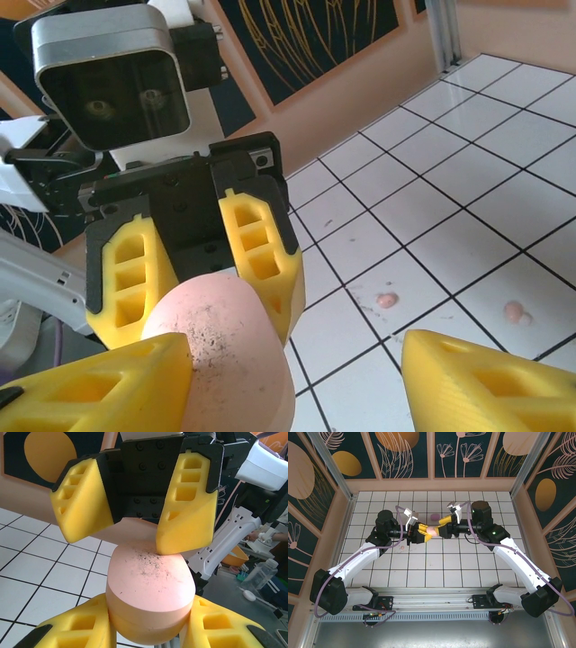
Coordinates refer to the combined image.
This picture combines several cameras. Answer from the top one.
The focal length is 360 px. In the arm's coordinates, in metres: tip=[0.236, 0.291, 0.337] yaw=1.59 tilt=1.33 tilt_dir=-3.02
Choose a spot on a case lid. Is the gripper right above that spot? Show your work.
Case lid: pixel (229, 351)
Going straight down, the gripper lands at: (298, 354)
Error right in the image ≈ -0.017 m
Error up in the image ≈ 0.001 m
Image right, in the arm's axes = (cos(yaw), sin(yaw)) = (cos(1.59), sin(1.59)) = (-0.019, 1.000)
Image up, in the arm's axes = (-sin(yaw), cos(yaw)) = (-1.000, -0.019)
Move = error right * image right + error up * image up = -0.017 * (-0.019, 1.000) + 0.001 * (-1.000, -0.019) = (-0.001, -0.017) m
New position = tip + move = (0.236, 0.291) + (-0.001, -0.017) = (0.235, 0.274) m
Distance to move = sqrt((-0.001)^2 + (-0.017)^2) = 0.017 m
Lined up (within 0.02 m)? 0.017 < 0.02, so yes
